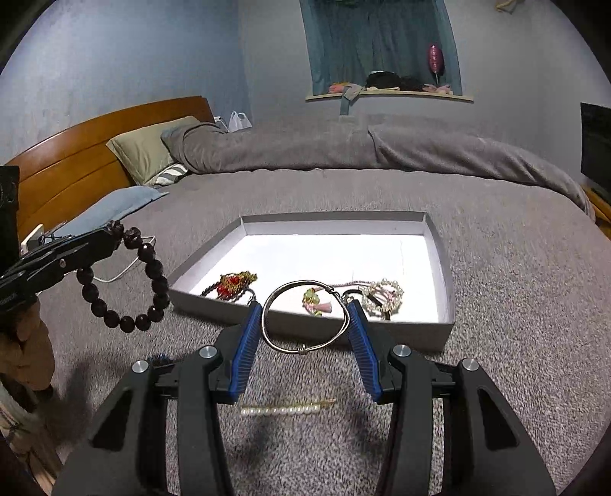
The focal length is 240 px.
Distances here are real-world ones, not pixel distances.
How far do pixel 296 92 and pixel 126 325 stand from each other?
8.188 feet

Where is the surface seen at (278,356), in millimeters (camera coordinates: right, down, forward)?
(-21, 89, 181)

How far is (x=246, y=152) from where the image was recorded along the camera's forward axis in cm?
90.5

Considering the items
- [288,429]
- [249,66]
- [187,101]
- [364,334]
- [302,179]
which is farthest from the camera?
[249,66]

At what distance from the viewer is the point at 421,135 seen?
1.957ft

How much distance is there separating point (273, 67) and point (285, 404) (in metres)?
2.673

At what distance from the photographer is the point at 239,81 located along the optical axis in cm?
194.2

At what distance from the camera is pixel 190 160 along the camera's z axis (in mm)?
1051

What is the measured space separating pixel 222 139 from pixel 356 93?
4.765 ft

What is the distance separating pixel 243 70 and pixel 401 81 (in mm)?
1657

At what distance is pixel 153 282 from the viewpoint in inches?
5.42

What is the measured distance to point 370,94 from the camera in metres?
1.797

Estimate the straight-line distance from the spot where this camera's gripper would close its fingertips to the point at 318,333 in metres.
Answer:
0.060

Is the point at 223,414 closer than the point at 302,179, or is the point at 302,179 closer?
the point at 223,414

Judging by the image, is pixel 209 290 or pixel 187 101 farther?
pixel 187 101

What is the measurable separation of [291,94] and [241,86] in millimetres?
559

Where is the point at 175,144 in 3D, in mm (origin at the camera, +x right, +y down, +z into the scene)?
(-704, -584, 1065)

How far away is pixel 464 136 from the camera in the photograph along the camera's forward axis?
0.540 meters

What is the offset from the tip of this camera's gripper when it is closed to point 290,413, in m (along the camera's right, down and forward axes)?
(-0.010, 0.076, 0.005)

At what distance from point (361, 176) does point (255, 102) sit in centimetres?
222.0

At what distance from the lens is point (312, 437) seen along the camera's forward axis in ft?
0.378

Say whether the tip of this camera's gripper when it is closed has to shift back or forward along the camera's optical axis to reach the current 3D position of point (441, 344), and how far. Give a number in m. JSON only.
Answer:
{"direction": "forward", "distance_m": 0.019}

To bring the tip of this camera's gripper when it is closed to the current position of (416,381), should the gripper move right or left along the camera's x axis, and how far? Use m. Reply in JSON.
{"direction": "right", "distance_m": 0.035}

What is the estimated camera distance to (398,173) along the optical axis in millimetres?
583

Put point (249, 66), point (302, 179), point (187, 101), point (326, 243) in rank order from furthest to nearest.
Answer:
1. point (249, 66)
2. point (187, 101)
3. point (302, 179)
4. point (326, 243)

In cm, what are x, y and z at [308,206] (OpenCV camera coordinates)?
(1.1, -8.8, 47.2)

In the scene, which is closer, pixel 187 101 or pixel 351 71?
pixel 187 101
